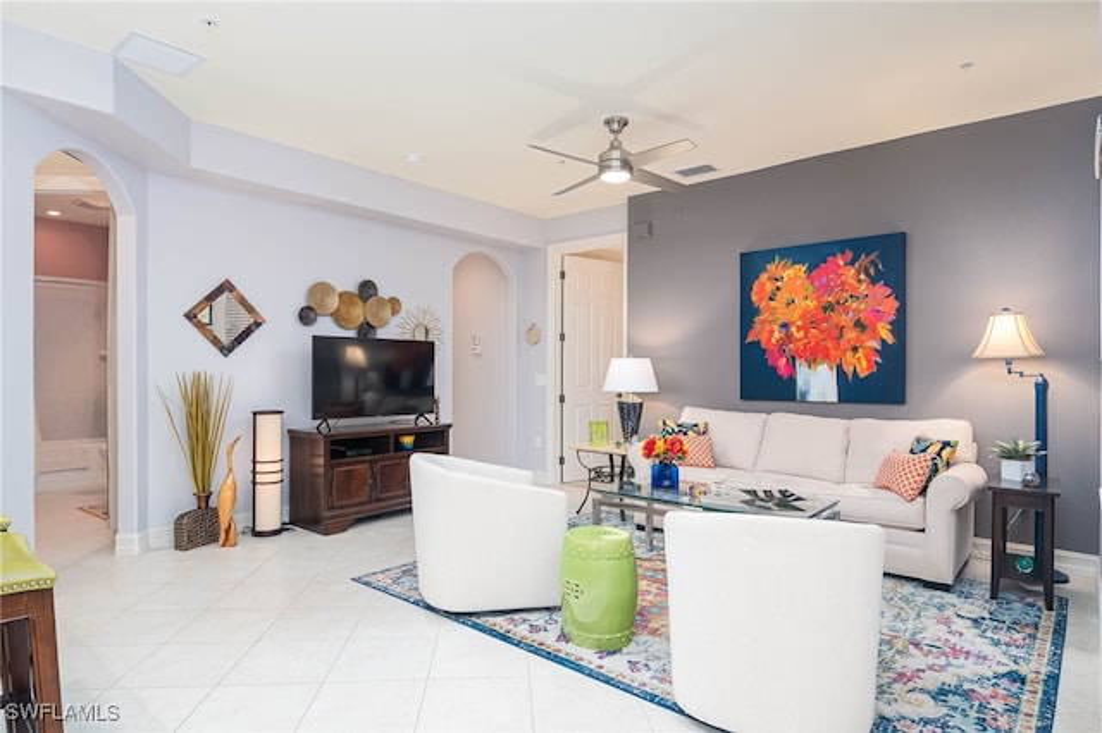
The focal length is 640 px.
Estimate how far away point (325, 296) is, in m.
5.152
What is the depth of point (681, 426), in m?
4.988
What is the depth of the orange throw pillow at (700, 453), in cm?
482.0
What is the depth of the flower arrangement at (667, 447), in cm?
379.7
